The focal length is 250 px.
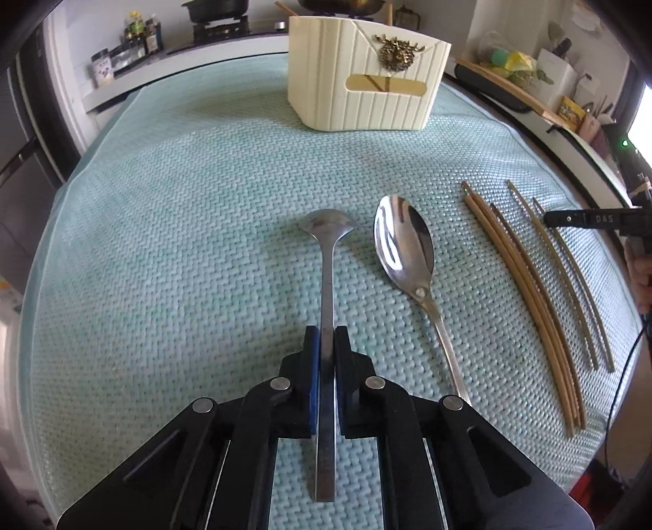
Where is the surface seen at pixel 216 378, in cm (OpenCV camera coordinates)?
(-5.5, 5.6, 11.3)

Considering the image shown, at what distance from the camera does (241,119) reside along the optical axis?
0.247 m

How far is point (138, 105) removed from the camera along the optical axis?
30.9 centimetres

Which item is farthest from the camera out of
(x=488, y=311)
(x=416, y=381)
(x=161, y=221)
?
(x=161, y=221)

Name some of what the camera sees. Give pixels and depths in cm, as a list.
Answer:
- larger spoon (403, 244): 14.5 cm
- teal woven mat (183, 203): 17.3 cm
- small steel spoon (327, 261): 14.7 cm
- cream utensil holder (366, 94): 20.4 cm

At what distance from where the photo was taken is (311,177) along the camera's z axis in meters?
0.194

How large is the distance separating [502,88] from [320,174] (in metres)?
0.585

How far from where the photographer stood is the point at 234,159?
0.205 meters

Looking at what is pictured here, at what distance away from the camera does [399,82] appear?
19.7 centimetres

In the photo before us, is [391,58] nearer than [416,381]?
No

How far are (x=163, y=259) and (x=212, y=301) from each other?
53 millimetres

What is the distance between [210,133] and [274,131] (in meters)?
0.074

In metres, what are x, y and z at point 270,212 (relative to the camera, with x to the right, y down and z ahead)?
(-0.038, -0.041, 0.172)

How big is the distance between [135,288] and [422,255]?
0.187 meters

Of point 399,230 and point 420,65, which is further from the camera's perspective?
point 420,65

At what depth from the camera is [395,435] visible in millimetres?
53

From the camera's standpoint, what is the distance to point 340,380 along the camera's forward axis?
81 millimetres

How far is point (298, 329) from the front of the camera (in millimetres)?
131
